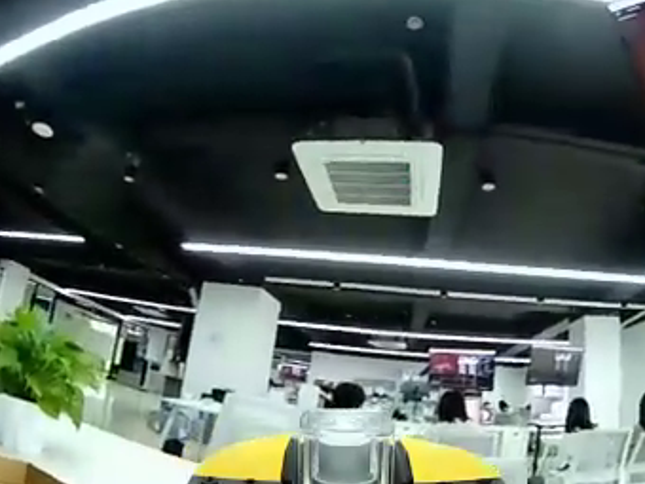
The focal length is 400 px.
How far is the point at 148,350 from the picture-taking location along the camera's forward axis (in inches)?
195.45

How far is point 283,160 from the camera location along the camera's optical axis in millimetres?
2956

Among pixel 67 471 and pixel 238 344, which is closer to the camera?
pixel 67 471

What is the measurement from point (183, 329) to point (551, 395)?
4.449 m

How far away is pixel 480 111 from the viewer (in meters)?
2.241

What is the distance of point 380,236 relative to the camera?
12.247ft

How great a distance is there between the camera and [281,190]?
129.23 inches

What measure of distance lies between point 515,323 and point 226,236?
402.3 cm

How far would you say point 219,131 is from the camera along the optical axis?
273.9 centimetres

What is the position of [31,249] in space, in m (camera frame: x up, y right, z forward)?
(-0.061, -4.419, 4.889)

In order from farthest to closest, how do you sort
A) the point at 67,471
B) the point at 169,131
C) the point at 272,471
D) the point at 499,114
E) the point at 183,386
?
the point at 183,386 > the point at 169,131 > the point at 499,114 > the point at 67,471 > the point at 272,471

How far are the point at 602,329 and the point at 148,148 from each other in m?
5.991

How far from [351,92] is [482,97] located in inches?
31.14

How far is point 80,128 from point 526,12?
3258 millimetres

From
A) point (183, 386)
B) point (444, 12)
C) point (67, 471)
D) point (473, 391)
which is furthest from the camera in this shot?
point (183, 386)

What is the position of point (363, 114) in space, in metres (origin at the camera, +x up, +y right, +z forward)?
(0.808, 0.256, 2.441)

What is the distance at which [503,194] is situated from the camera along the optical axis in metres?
2.892

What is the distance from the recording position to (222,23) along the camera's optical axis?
1932 millimetres

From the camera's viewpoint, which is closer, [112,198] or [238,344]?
[112,198]

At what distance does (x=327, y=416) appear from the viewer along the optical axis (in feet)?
0.352

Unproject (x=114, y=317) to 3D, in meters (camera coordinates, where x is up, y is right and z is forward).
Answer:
(-1.034, -2.919, 4.996)

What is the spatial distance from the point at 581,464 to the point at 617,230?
211.7 centimetres

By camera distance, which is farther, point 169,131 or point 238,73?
point 169,131
